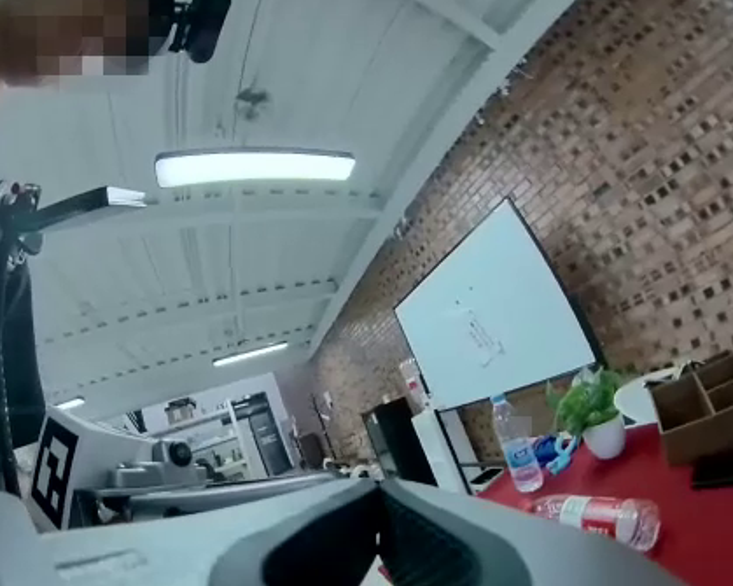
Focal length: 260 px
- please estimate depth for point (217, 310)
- 3088mm
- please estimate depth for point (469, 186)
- 1773mm
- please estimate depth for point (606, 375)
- 429mm
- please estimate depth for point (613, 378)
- 419mm
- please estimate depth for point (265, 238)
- 2651mm
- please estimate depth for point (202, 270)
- 2617mm
